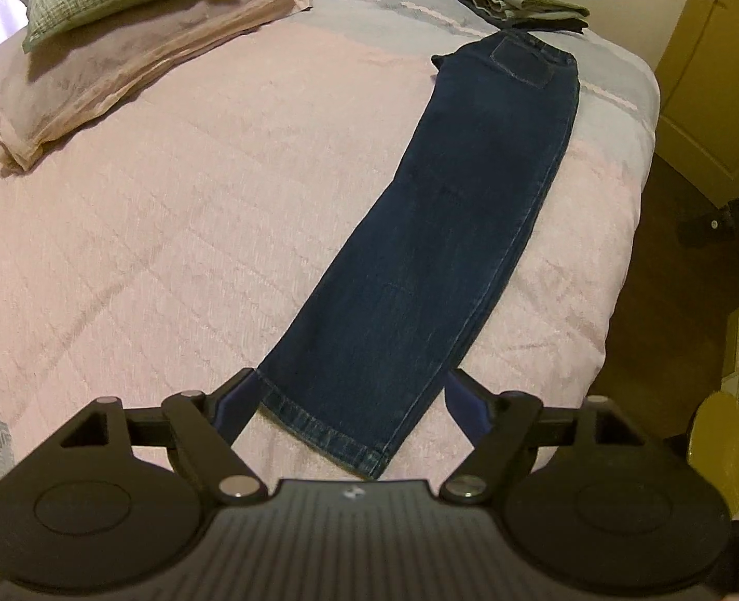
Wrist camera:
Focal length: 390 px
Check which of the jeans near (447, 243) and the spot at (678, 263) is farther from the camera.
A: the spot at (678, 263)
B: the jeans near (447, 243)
A
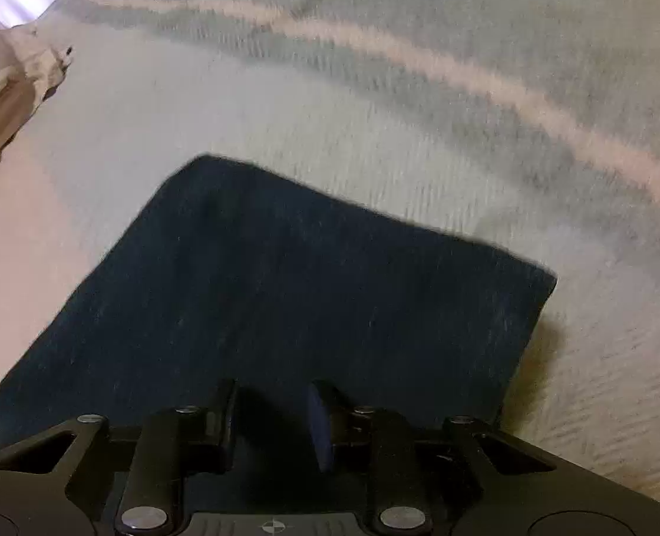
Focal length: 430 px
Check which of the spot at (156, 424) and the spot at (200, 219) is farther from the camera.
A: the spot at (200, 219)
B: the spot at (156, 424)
A
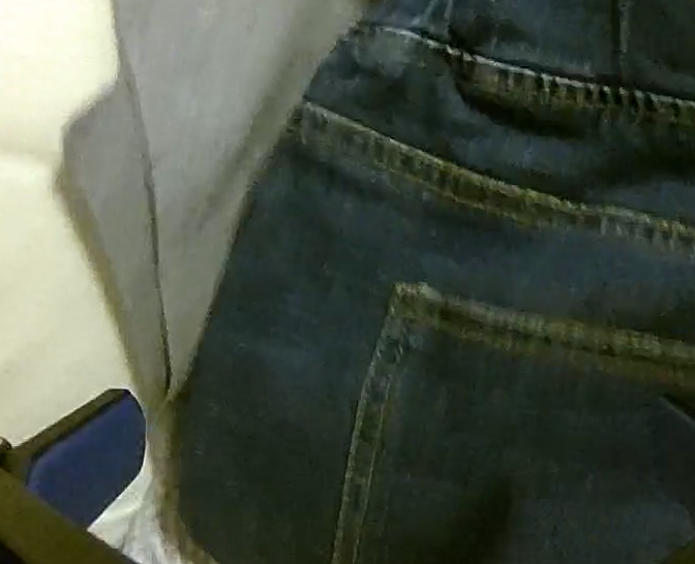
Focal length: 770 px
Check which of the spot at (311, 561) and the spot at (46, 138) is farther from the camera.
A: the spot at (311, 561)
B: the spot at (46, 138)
A
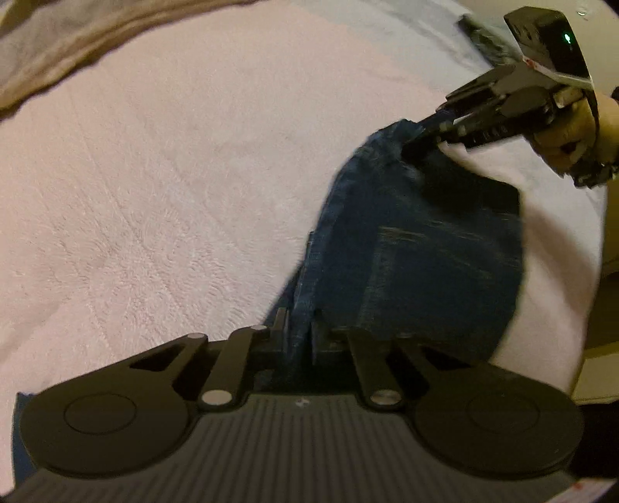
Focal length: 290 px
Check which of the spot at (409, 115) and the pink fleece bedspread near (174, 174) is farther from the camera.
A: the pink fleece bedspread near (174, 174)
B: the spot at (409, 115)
B
